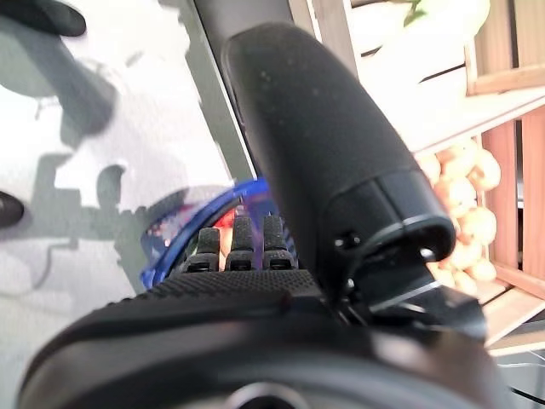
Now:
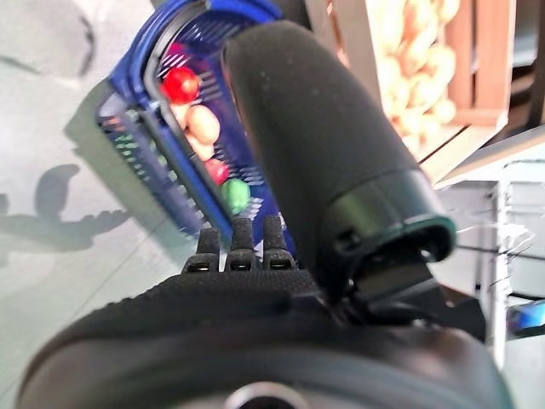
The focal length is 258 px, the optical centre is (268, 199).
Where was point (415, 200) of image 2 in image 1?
on the gripper
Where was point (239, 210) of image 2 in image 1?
hidden
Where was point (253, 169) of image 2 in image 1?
hidden
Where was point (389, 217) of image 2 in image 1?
on the gripper
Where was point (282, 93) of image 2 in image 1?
on the gripper
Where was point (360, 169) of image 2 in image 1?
on the gripper
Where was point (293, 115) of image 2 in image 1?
on the gripper
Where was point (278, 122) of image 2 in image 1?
on the gripper
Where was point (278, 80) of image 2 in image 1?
on the gripper
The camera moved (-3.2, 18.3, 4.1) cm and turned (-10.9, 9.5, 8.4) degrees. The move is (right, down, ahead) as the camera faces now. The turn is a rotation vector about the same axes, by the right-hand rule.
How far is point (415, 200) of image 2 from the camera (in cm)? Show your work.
In image 1: it moves with the camera, so can't triangulate
Depth ≈ 5.5 cm
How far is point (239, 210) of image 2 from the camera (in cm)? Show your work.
In image 1: hidden, so can't triangulate
Depth ≈ 64.3 cm
